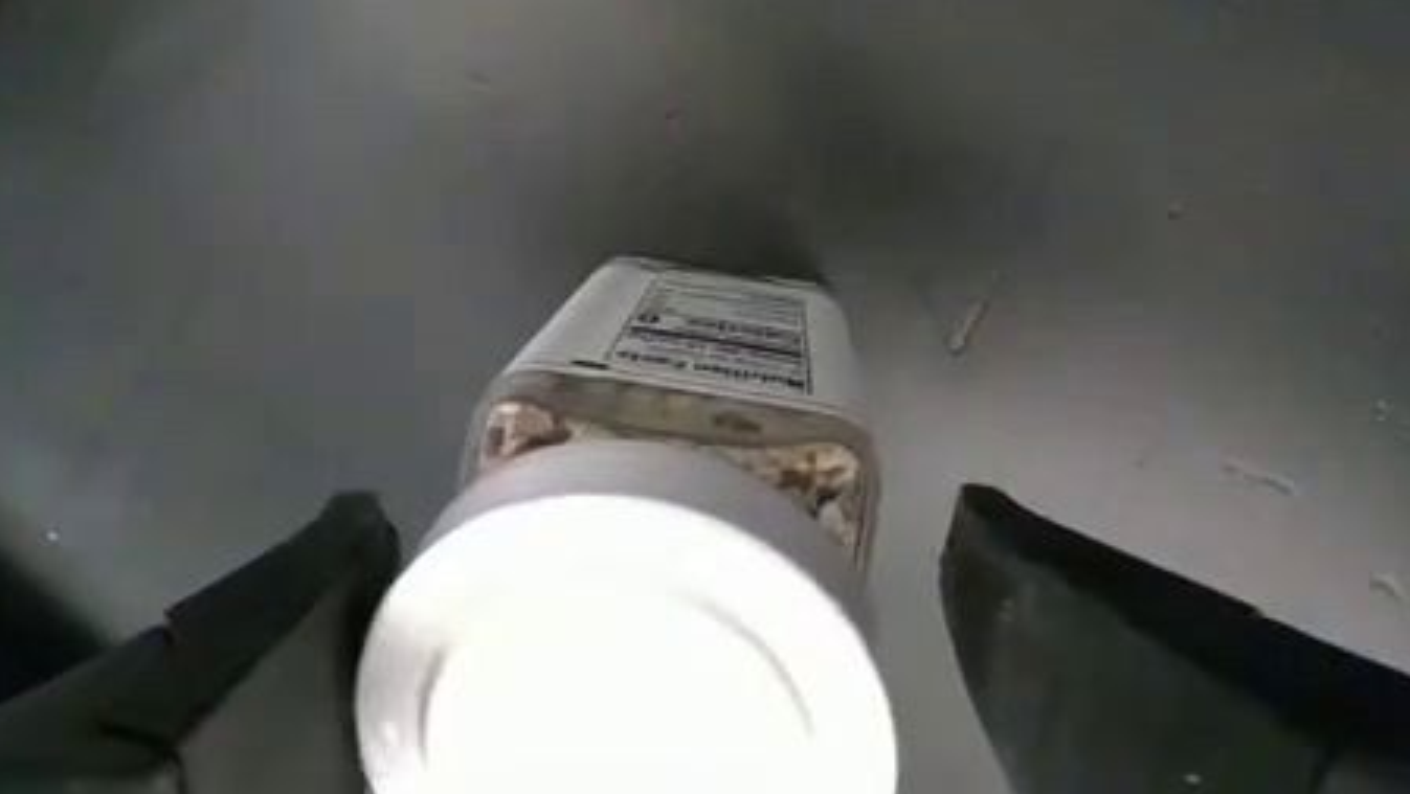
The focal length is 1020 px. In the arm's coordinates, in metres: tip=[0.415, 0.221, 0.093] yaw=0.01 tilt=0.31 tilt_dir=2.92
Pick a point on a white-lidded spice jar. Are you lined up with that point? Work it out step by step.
White-lidded spice jar: pixel (629, 704)
Going straight down, the gripper lands at: (668, 543)
Error right in the picture ≈ 0.004 m
Error up in the picture ≈ 0.003 m
Picture right, in the arm's axes = (cos(yaw), sin(yaw)) = (cos(0.01), sin(0.01)) = (1.000, 0.010)
Picture up, in the arm's axes = (-sin(yaw), cos(yaw)) = (-0.010, 1.000)
Move = error right × picture right + error up × picture up = 0.004 × (1.000, 0.010) + 0.003 × (-0.010, 1.000) = (0.004, 0.003) m
Goal = tip + move = (0.415, 0.221) + (0.004, 0.003) = (0.419, 0.224) m
Length of the move = √(0.004² + 0.003²) = 0.005 m
Lined up (within 0.02 m)? 0.005 < 0.02, so yes
